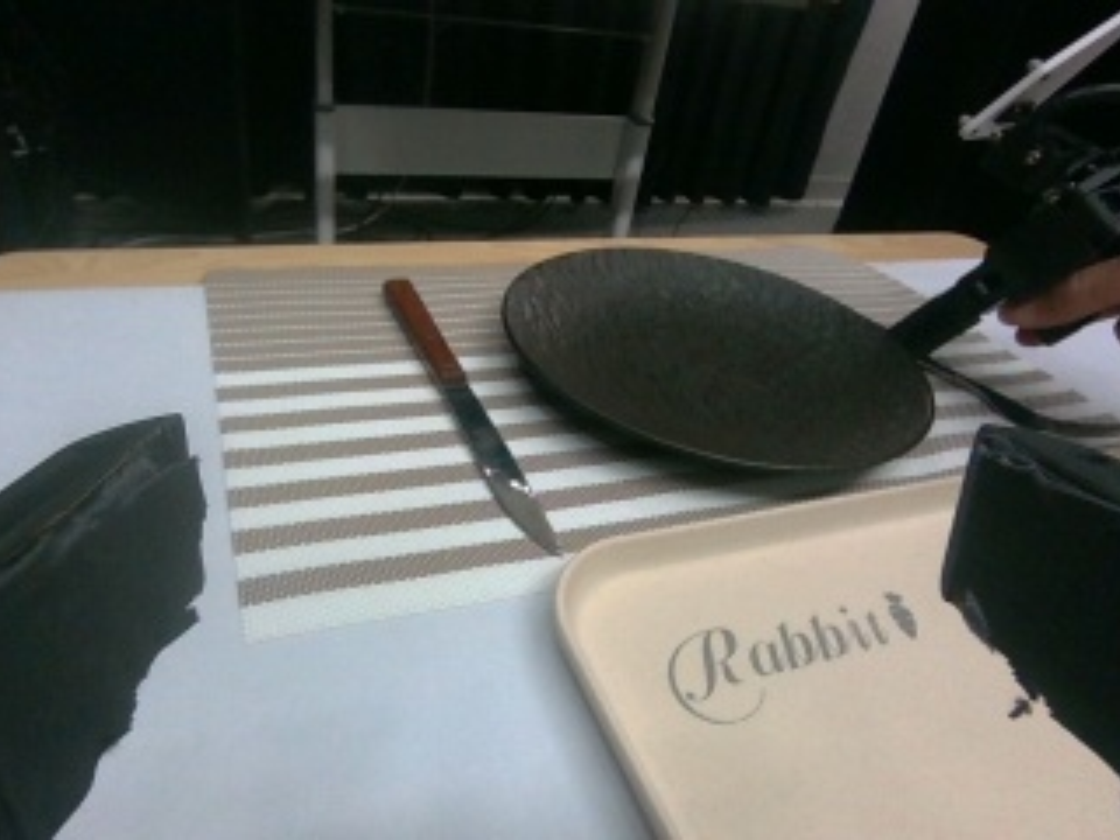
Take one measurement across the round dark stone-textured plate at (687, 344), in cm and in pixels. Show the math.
Real span ≈ 20.1 cm
Opposite edges: (504, 301), (929, 417)
Span in pixels = √((929 - 504)² + (417 - 301)²) = 441 px
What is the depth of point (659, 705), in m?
0.22
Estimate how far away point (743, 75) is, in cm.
244.9
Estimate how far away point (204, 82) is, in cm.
151.3
